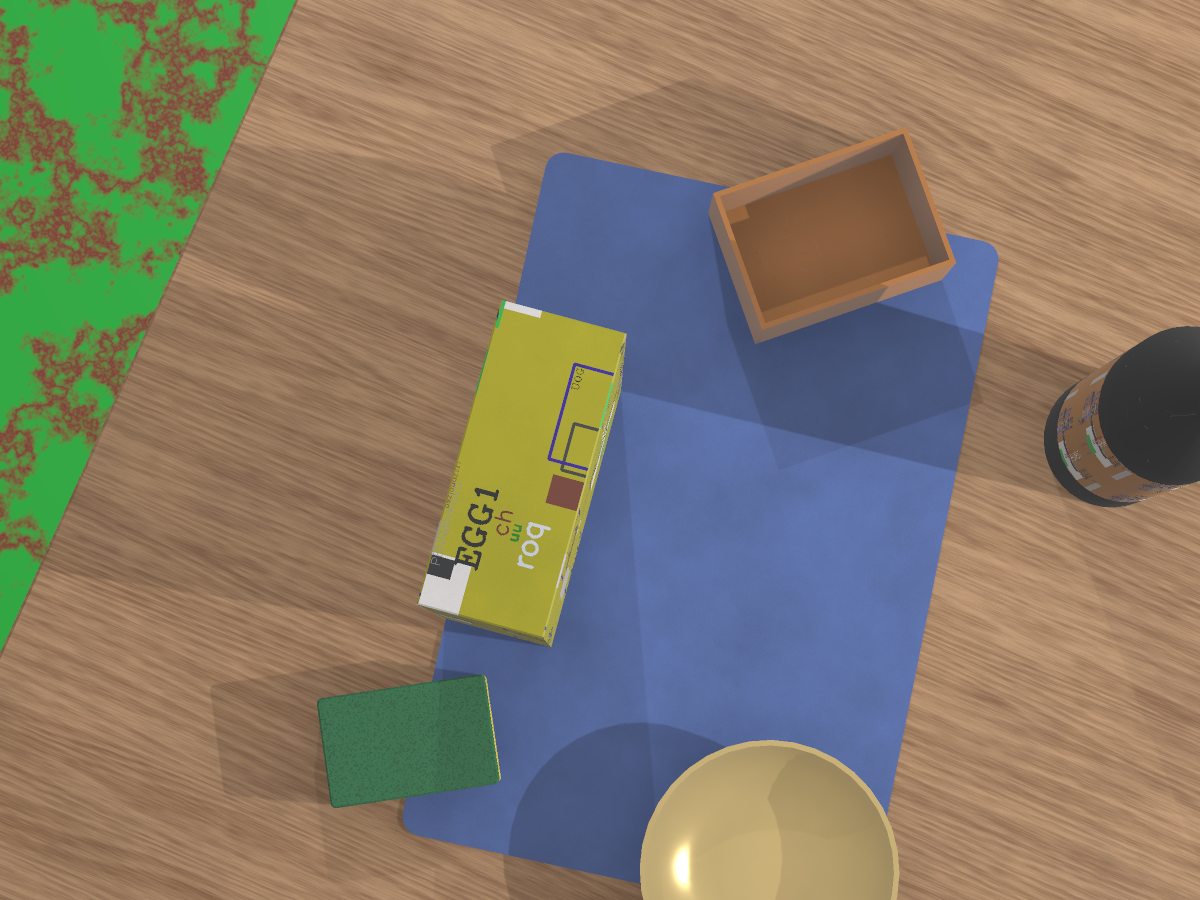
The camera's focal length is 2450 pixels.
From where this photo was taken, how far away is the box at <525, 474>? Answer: 1.16 metres
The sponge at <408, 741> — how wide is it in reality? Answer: 0.06 metres
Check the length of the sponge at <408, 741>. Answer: 0.09 metres
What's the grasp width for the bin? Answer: 0.12 metres
